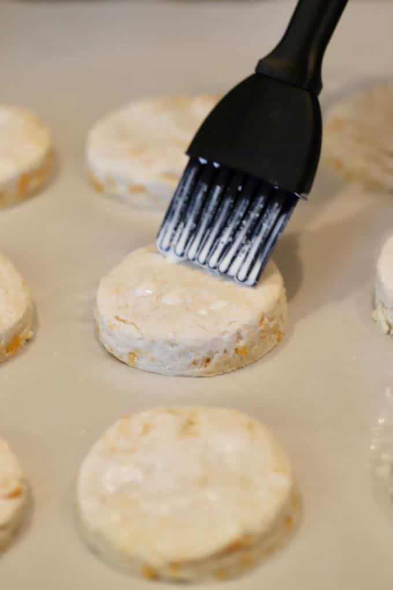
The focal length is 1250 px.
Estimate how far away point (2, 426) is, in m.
0.396
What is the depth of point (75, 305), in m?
0.446
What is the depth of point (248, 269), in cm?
41.9
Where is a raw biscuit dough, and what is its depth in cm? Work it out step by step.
Pixel: (186, 494)
Opposite edges: (77, 496), (293, 492)
Span in pixels = sqrt((293 - 77)^2 + (496 - 492)^2) = 216 px
True span: about 6.1 cm
Depth = focal length * true span / span in pixels = 1250 * 6.1 / 216 = 35.3 cm
